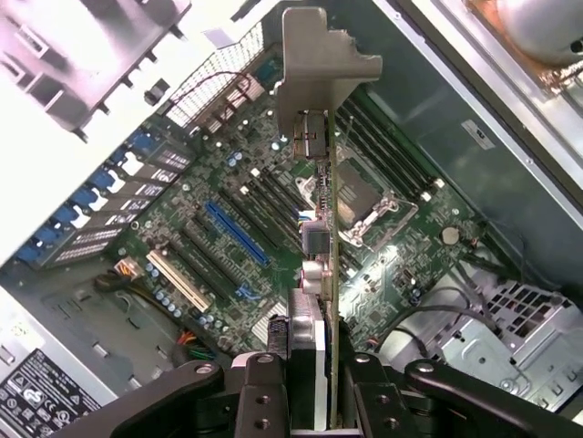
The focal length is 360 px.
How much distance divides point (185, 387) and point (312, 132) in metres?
0.086

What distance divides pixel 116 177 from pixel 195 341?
189 mm

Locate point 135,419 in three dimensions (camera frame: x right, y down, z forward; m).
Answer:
(-0.034, 0.043, 0.079)

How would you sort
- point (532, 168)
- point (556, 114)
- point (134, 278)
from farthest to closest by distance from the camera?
1. point (556, 114)
2. point (134, 278)
3. point (532, 168)

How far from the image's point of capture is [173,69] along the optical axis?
0.241m

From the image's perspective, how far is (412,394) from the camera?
98 mm

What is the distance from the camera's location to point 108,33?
39.7cm

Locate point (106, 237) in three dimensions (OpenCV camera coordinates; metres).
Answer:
(-0.188, 0.015, 0.363)

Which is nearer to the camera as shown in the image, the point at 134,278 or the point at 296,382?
the point at 296,382

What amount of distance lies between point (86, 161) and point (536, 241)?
38.9 cm

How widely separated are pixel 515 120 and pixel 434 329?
0.260m

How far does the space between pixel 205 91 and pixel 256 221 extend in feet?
0.467

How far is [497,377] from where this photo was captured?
326mm

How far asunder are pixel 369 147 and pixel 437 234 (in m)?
0.123

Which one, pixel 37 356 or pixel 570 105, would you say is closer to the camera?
pixel 37 356

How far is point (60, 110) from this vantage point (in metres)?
0.377

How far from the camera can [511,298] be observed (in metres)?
0.387

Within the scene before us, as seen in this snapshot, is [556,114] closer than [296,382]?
No

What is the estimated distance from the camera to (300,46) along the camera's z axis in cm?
9.7

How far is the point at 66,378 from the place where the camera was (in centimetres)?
25.3

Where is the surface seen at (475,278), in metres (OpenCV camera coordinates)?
(0.218, 0.066, 0.422)

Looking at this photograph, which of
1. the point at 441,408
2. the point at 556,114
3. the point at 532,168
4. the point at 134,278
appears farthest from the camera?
the point at 556,114

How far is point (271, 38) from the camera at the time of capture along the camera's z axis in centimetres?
33.9
